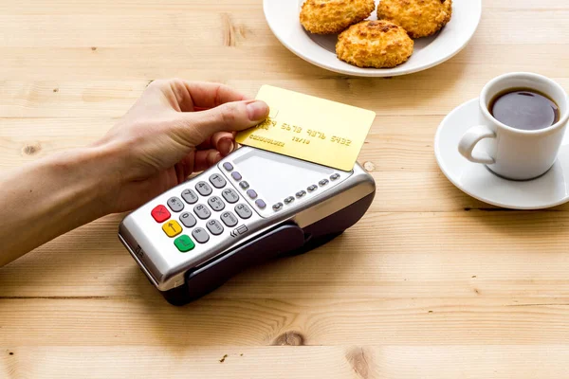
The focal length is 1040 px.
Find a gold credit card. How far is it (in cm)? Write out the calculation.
Location: (309, 128)
Edge pixels: (239, 132), (365, 136)
Size in pixels = √((365 − 239)² + (136 − 132)²) = 126 px
Real size ≈ 9.1 cm
Distance from the camera = focal length × real size / size in pixels = 1040 × 9.1 / 126 = 75.1 cm
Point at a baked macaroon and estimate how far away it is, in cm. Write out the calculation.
Location: (375, 45)
Edge pixels: (336, 45), (413, 45)
Size in pixels = 413 − 336 = 77 px
Real size ≈ 6.4 cm
Distance from the camera = focal length × real size / size in pixels = 1040 × 6.4 / 77 = 86.4 cm
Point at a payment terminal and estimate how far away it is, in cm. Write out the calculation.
Location: (242, 220)
Edge pixels: (132, 254), (371, 178)
Size in pixels = √((371 − 132)² + (254 − 178)²) = 251 px
Real size ≈ 17.0 cm
Distance from the camera = focal length × real size / size in pixels = 1040 × 17.0 / 251 = 70.4 cm
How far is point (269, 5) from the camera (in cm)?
91.2
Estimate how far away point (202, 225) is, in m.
0.699
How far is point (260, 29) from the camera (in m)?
0.928
